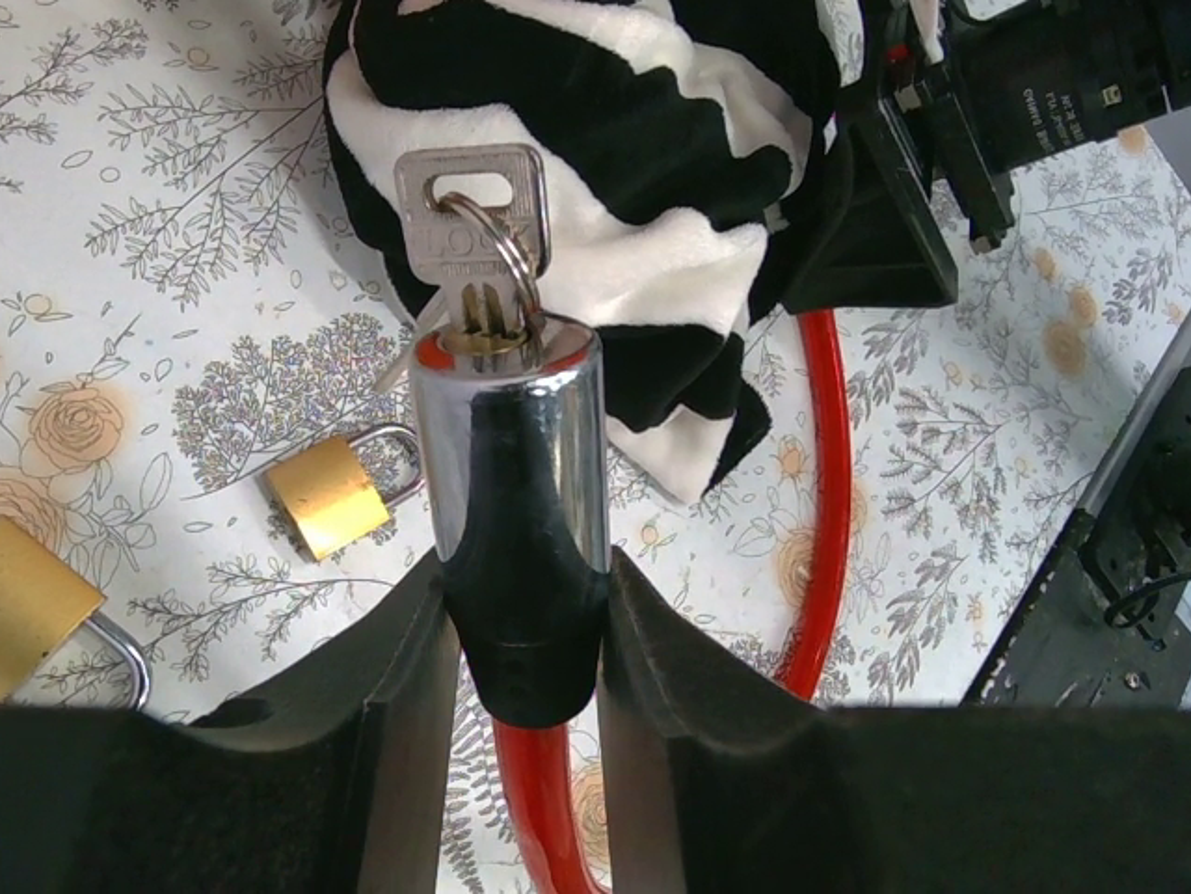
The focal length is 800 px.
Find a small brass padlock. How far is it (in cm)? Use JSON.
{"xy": [321, 485], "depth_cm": 28.2}
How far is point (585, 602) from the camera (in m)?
0.116
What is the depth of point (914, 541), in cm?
40.9
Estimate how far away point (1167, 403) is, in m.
0.517
